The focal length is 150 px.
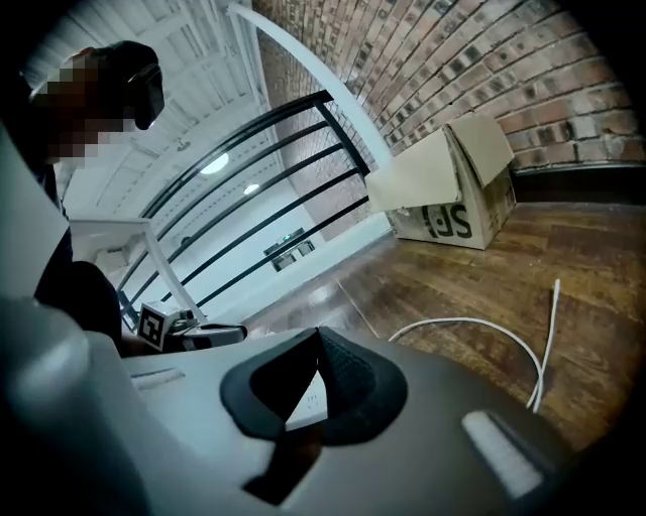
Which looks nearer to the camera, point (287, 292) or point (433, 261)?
point (433, 261)

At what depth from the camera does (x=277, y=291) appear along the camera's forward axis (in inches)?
29.93

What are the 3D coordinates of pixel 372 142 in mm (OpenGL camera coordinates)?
(228, 512, -589)

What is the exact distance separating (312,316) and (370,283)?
212mm

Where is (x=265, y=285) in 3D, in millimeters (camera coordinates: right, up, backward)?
(-295, -162, -758)

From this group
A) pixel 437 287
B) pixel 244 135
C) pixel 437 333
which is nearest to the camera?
pixel 437 333

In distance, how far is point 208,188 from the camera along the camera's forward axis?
681mm

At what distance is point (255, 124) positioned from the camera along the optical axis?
658mm

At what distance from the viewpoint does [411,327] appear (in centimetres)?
24.9

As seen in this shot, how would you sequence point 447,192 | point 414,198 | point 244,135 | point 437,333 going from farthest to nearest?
point 244,135 > point 414,198 > point 447,192 > point 437,333

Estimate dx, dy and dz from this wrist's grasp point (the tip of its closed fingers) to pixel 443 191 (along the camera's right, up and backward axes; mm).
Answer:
(259, 184, -151)

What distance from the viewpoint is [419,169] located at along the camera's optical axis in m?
0.30

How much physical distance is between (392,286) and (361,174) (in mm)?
657

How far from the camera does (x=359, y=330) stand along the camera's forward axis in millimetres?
318

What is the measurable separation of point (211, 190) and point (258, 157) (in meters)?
0.32

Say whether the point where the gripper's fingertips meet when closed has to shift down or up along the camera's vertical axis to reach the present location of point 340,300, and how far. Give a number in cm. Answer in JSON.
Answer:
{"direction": "down", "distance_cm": 9.2}

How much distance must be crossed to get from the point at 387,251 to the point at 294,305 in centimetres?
43.3

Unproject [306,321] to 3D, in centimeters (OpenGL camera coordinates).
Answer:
(-5.2, -21.3, -45.8)

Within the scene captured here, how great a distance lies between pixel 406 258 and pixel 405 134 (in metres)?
0.60

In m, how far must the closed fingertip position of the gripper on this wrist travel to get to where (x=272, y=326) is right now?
0.53

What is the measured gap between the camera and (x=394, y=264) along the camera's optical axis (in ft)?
1.54

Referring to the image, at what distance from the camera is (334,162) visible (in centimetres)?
133.0

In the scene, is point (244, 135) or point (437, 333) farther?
point (244, 135)

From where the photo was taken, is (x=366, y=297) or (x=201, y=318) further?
(x=201, y=318)

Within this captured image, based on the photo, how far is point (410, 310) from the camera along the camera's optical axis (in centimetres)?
28.3

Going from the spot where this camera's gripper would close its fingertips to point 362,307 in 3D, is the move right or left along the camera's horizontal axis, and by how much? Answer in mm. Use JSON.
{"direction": "right", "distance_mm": 111}

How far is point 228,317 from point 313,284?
0.53 m
